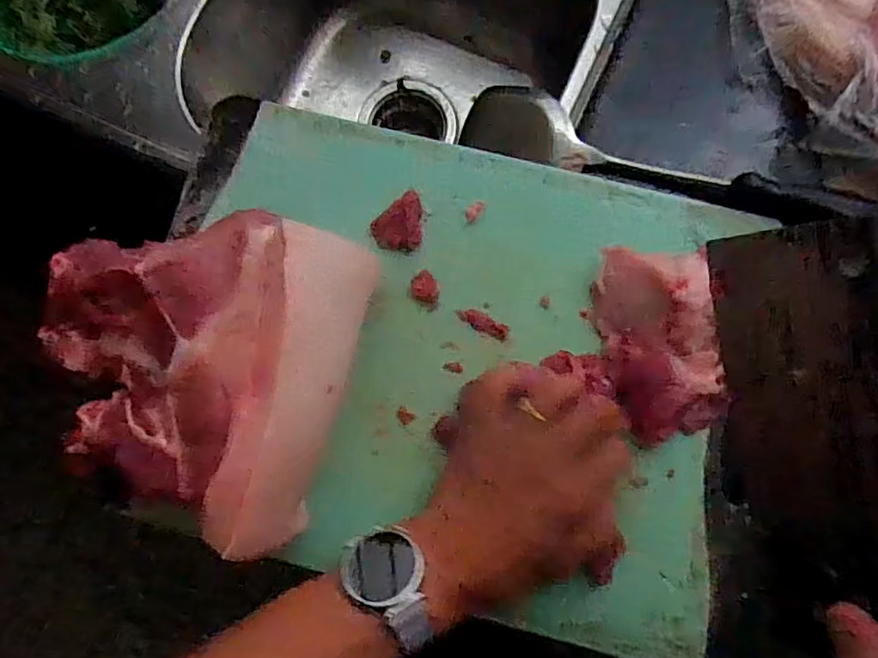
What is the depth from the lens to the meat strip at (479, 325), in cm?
38.9
